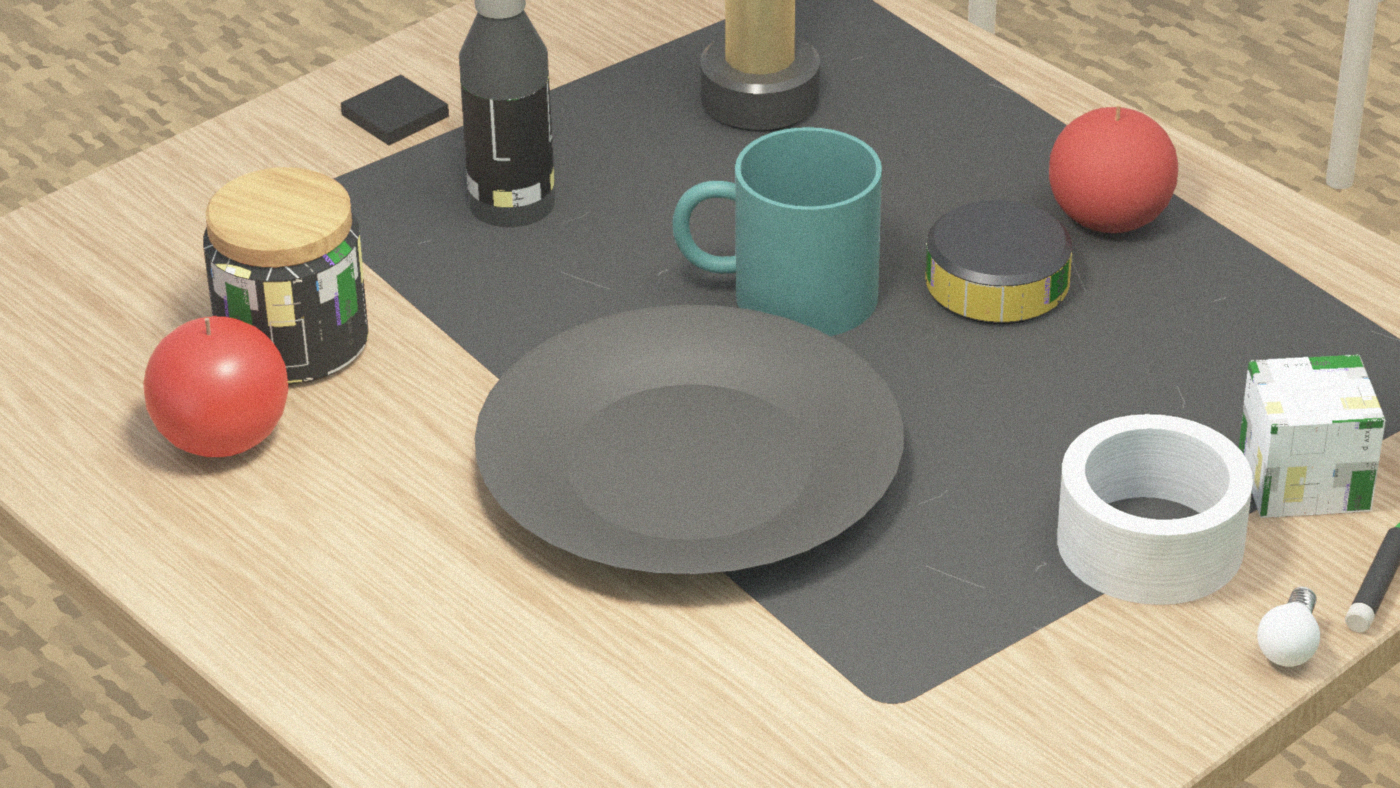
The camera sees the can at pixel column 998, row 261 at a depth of 6.1 feet.
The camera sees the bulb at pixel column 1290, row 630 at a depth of 5.3 feet.
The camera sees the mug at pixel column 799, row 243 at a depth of 5.9 feet.
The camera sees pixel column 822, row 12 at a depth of 7.0 feet.
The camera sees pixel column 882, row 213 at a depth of 6.4 feet.
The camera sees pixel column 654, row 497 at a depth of 5.7 feet.
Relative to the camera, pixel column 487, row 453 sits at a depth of 5.7 feet.
